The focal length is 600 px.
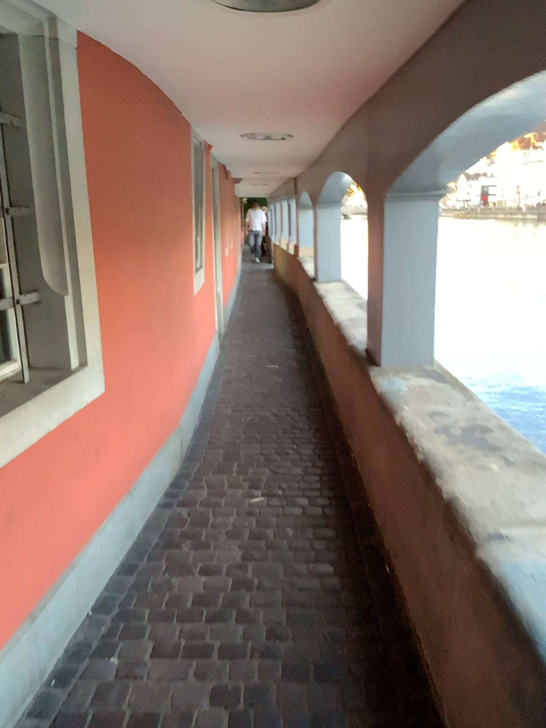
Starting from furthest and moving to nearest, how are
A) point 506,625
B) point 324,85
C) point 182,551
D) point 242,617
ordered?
1. point 324,85
2. point 182,551
3. point 242,617
4. point 506,625

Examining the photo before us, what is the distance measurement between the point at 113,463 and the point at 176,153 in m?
1.60

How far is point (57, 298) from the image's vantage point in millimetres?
2033

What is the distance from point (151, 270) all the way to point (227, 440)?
1.33 m

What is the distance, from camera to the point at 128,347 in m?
2.53

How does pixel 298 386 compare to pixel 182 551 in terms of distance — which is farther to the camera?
pixel 298 386

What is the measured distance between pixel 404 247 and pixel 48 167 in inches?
69.4

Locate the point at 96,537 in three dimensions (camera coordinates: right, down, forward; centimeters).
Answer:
(-65, 67, 224)

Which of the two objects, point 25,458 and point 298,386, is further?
point 298,386

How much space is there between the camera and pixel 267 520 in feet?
9.06

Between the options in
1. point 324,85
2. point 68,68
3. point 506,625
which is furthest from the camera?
point 324,85

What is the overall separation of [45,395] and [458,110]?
57.3 inches

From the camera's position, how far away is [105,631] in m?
2.05

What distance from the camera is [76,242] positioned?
2012mm

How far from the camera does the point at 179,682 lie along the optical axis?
182 cm

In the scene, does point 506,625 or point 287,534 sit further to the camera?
point 287,534

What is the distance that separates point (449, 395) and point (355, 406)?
21.0 inches

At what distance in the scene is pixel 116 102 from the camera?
7.63 feet

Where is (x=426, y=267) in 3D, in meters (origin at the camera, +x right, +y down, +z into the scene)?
(0.76, -0.44, 2.97)

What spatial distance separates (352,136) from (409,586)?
90.2 inches

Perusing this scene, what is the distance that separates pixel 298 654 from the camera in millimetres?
1933

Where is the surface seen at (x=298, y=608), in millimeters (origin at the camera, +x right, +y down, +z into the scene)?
(95, 900, 2152)

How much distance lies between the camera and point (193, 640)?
6.59ft
